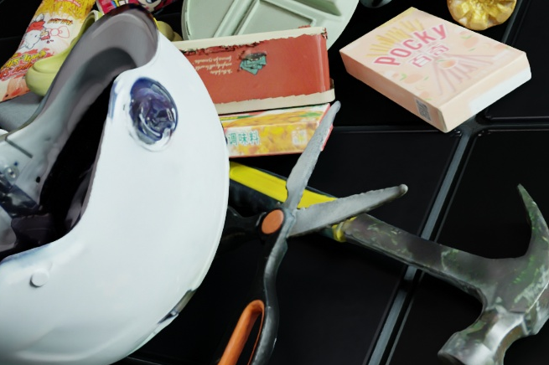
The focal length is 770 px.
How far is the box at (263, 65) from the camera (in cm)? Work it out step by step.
Opposite edges: (178, 50), (327, 34)
Physical span parallel to the image plane: about 13.3 cm
Span in the image = sqrt((327 - 178)^2 + (50 - 34)^2) = 150 px
Depth = focal length * physical span / span in the image = 770 * 13.3 / 150 = 68.3 cm
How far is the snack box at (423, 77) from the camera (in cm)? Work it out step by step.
Opposite edges: (339, 52), (530, 76)
Physical span parallel to the image plane: about 16.4 cm
Span in the image = sqrt((530 - 339)^2 + (76 - 52)^2) = 193 px
Depth = focal length * physical span / span in the image = 770 * 16.4 / 193 = 65.4 cm
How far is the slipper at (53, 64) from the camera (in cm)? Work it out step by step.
Opposite edges: (26, 83), (169, 25)
Physical span parallel to the image plane: about 17.8 cm
Span in the image = sqrt((169 - 26)^2 + (83 - 25)^2) = 154 px
Depth = focal length * physical span / span in the image = 770 * 17.8 / 154 = 89.0 cm
